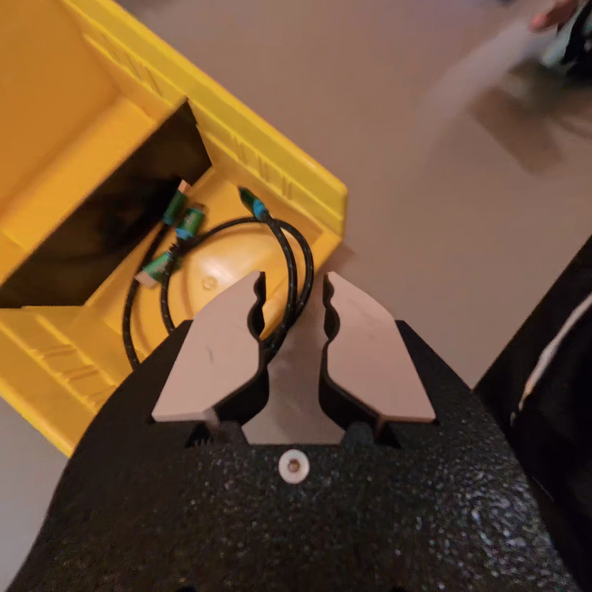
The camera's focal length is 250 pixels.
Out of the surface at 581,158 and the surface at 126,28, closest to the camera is the surface at 126,28.
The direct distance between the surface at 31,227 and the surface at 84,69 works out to 6.1 inches.
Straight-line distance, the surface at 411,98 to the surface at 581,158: 7.3 inches.
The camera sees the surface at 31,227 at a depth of 9.6 inches.
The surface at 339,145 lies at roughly 10.2 inches from the camera.
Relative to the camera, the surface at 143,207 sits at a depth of 8.4 inches.
